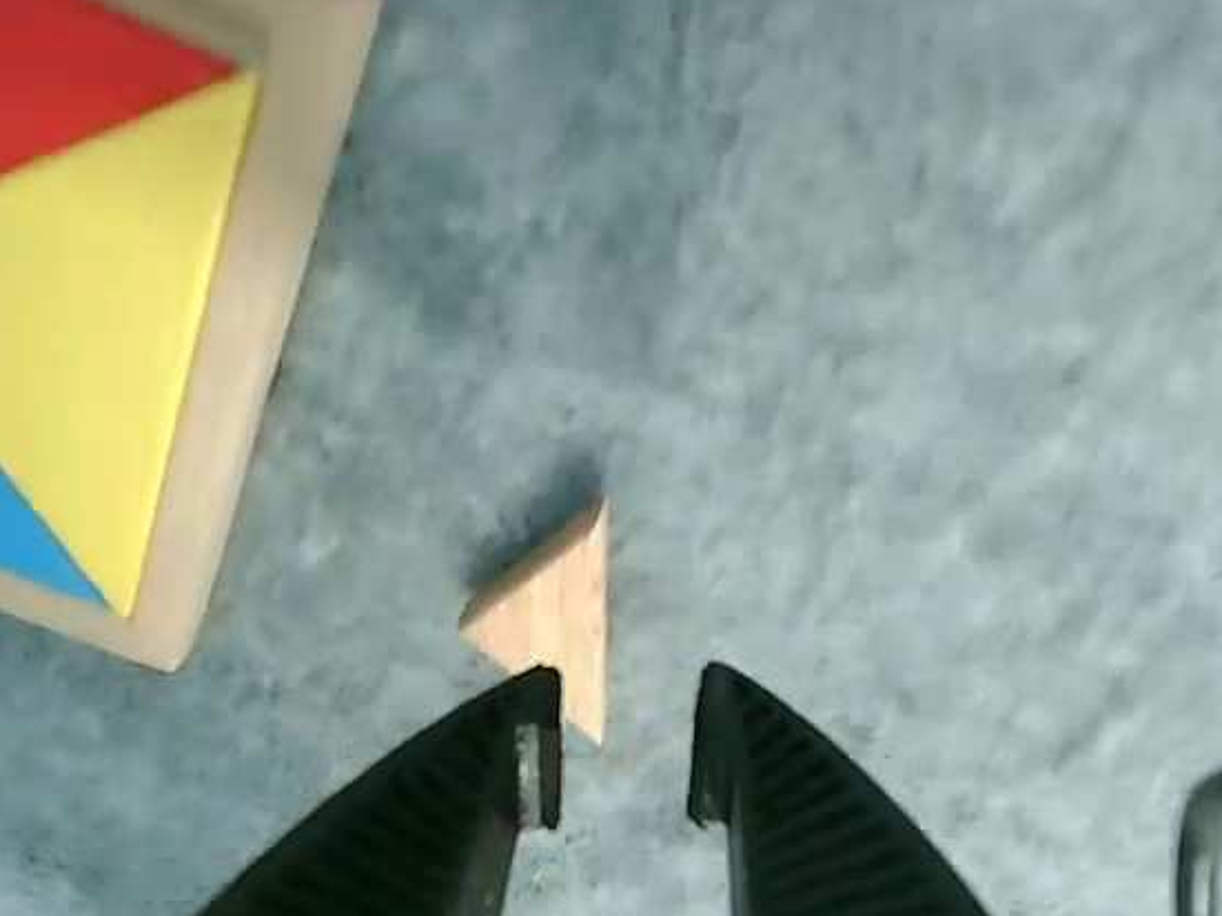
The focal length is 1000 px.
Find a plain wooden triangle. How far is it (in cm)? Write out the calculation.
Location: (540, 615)
Edges: (460, 622), (606, 622)
Size in pixels = 606 - 460 = 146 px
Real size ≈ 2.5 cm
Depth = focal length × real size / size in pixels = 1000 × 2.5 / 146 = 17.1 cm
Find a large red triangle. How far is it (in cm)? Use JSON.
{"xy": [12, 67], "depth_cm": 12.4}
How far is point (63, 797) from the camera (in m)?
0.206
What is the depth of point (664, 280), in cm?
14.1
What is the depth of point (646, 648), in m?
0.176
